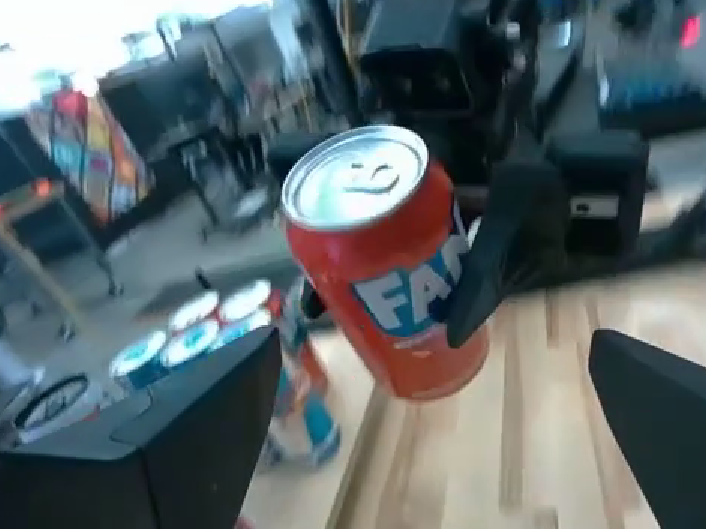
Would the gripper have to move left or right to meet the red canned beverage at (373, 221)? left
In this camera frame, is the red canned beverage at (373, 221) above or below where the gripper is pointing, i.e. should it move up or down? up
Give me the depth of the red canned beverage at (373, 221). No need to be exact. about 15cm
